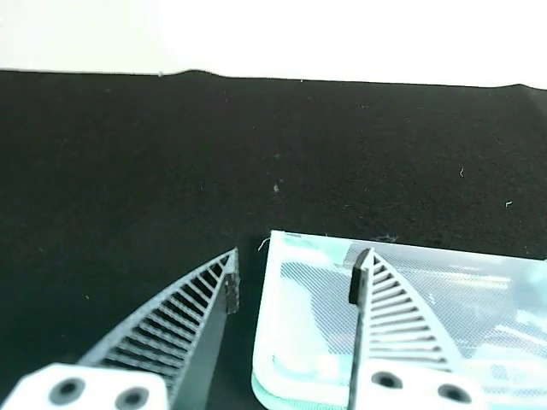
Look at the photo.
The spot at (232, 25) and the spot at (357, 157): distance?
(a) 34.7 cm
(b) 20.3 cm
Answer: b
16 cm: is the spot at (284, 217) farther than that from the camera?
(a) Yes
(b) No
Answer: a
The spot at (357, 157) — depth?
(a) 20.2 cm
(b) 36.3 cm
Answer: b
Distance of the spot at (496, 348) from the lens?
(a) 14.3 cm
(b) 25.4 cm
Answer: b
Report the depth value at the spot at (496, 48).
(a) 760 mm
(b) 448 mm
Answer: b
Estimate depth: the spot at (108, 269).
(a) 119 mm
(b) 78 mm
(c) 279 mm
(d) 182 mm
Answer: c
